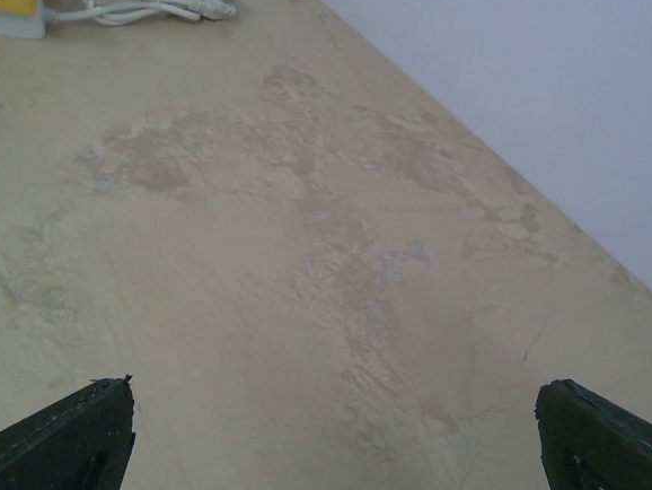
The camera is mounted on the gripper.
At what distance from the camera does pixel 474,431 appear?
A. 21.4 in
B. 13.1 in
B. 13.1 in

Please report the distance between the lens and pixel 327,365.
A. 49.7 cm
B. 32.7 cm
B. 32.7 cm

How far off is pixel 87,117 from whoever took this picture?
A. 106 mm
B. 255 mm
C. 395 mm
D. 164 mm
C. 395 mm

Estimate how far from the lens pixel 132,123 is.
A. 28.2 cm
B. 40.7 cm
B. 40.7 cm

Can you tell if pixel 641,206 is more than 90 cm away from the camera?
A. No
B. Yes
A. No

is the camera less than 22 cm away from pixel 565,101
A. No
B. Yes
A. No

